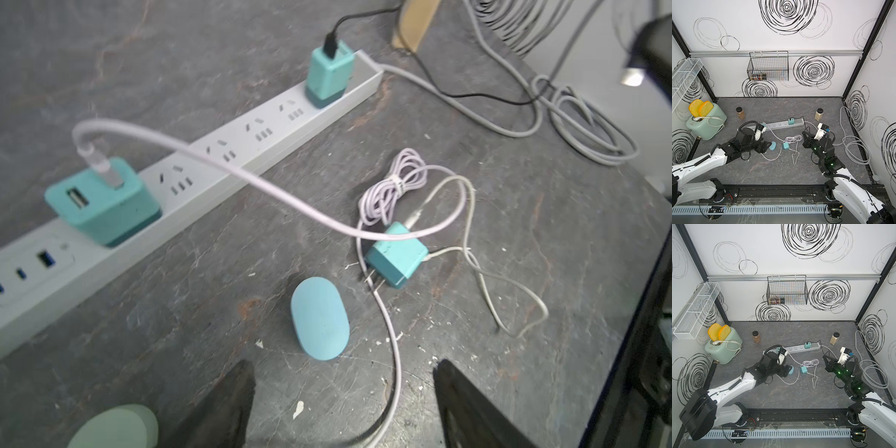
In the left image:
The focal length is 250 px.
Tell me how much farther the gripper must advance to line up with the blue headset case seen at column 320, row 317.
Answer:
81mm
What lateral offset do the fingertips have to make up to be aligned with the blue headset case seen at column 320, row 317?
Answer:
18mm left
